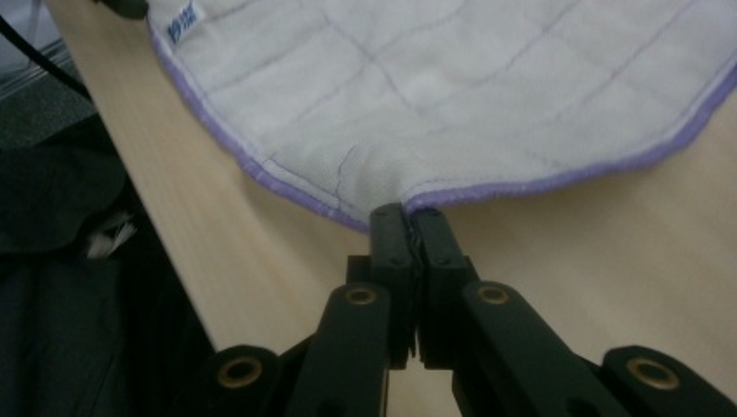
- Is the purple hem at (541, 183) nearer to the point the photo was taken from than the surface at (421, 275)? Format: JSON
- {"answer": false}
